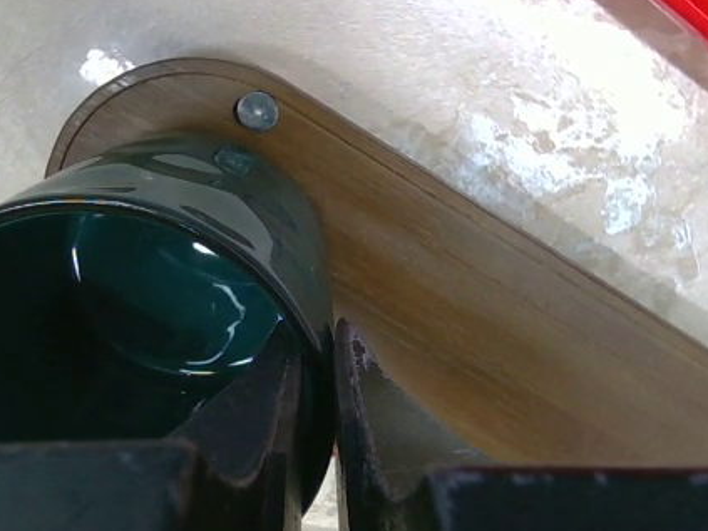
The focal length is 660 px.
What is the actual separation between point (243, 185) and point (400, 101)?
0.264ft

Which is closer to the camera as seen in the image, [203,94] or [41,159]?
[203,94]

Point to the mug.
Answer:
(81,315)

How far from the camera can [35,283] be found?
16.3 centimetres

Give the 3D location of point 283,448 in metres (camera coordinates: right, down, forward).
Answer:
(-0.008, 0.022, 0.079)

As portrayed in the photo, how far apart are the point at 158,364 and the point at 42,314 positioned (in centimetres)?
3.4

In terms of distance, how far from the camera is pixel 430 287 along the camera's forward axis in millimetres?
212

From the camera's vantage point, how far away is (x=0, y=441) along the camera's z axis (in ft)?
0.469

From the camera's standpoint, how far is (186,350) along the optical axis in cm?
18.4

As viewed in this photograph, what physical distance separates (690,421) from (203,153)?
0.185 meters

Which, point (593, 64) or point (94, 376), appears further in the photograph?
point (593, 64)

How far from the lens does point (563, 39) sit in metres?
0.208

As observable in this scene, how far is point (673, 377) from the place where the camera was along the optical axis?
0.224 m

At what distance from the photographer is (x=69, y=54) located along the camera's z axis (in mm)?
209

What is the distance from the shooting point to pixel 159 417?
172mm

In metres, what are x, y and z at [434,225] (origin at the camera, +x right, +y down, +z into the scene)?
(0.024, -0.012, 0.204)

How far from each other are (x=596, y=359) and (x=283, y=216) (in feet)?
0.407

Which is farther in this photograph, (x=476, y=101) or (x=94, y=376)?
(x=476, y=101)
